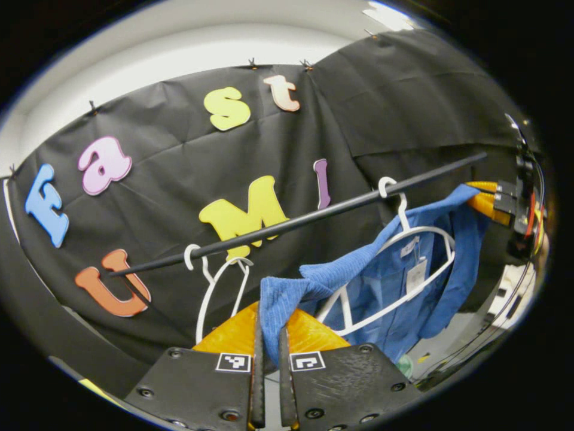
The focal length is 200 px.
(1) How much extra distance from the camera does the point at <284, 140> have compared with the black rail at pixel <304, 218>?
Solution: Approximately 50.6 cm
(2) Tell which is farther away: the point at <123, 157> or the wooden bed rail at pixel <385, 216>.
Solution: Not in this picture
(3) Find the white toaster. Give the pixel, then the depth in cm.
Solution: White toaster not found
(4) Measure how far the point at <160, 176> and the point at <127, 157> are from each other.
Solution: Approximately 15.7 cm
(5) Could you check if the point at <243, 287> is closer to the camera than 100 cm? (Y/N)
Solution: Y
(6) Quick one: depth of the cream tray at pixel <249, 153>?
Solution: Not in the image
